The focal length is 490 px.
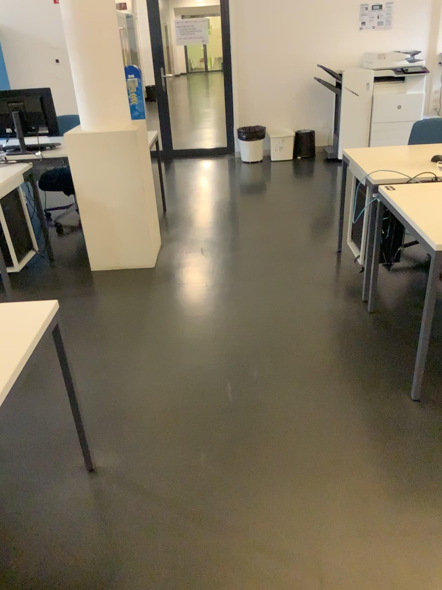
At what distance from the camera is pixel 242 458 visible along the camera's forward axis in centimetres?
190

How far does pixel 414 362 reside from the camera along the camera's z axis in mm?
2180

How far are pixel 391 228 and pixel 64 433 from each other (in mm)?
1999

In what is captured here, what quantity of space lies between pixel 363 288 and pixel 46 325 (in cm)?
192

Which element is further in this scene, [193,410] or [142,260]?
[142,260]

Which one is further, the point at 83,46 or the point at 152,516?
the point at 83,46

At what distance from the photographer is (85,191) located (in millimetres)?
3342

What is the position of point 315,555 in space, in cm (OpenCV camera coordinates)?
(30, 83, 153)

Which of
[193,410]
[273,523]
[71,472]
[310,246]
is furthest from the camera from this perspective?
[310,246]

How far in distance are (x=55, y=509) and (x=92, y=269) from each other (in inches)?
81.8

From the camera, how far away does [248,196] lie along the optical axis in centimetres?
497

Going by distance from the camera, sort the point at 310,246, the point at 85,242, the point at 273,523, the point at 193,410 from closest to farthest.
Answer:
the point at 273,523 < the point at 193,410 < the point at 85,242 < the point at 310,246

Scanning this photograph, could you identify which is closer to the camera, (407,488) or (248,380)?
(407,488)

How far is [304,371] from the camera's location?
237cm

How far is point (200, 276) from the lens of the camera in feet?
11.1

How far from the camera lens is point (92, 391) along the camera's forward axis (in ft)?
7.57

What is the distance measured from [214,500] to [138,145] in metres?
2.31

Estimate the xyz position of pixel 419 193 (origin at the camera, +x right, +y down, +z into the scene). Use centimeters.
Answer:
(96, -46, 238)

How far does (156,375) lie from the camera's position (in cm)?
240

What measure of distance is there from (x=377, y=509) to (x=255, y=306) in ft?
4.90

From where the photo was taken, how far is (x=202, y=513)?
169 centimetres

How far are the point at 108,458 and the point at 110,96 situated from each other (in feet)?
7.51

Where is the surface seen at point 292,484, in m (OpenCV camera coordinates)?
(0.26, 0.70, 1.77)
